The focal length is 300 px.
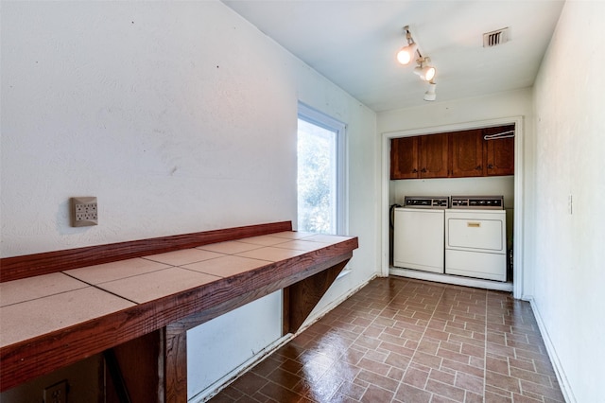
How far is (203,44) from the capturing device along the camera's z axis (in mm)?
1783

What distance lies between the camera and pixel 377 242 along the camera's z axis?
4387mm

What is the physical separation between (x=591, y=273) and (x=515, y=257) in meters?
2.45

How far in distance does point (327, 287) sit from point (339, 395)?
667mm

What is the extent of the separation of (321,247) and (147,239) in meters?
0.91

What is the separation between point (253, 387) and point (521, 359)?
196cm

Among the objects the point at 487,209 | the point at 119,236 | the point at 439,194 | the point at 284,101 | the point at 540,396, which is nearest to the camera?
the point at 119,236

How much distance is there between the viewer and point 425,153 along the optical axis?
455 centimetres

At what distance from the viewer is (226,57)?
1.93m

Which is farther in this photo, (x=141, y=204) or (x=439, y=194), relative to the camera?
(x=439, y=194)

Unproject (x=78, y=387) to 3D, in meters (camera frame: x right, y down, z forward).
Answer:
(-0.95, 0.79, 1.26)

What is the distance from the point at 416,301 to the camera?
342cm

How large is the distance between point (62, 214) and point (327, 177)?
8.13 ft

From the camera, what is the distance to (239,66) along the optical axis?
203 cm

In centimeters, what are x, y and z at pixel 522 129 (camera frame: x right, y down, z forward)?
(256, -84, 345)

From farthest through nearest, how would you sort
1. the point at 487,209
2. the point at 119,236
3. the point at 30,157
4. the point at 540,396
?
the point at 487,209 > the point at 540,396 > the point at 119,236 > the point at 30,157

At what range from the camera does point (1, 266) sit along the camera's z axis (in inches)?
40.9

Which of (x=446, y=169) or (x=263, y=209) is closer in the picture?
(x=263, y=209)

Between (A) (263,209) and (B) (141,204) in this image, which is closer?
(B) (141,204)

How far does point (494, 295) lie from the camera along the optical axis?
143 inches

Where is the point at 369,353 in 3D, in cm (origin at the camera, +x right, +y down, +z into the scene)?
(52, 117, 229)

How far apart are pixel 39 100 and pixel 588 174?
2.48 metres

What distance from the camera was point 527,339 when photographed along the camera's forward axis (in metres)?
2.51
